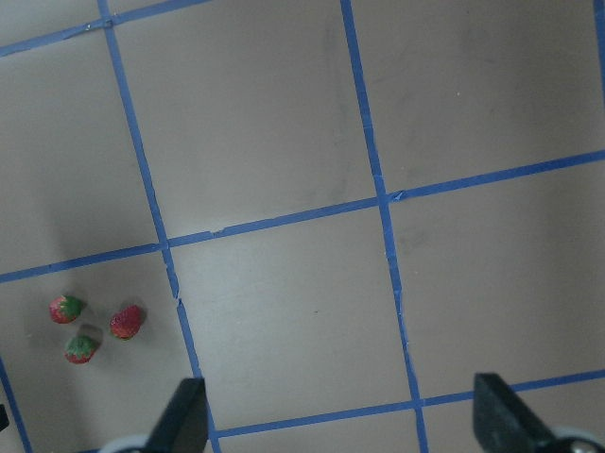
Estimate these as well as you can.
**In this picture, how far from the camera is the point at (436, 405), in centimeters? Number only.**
50.0

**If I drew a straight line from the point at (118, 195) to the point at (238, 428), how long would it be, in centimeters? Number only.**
30.3

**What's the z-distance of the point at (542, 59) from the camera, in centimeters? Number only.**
43.0

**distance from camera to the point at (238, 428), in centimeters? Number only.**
51.8

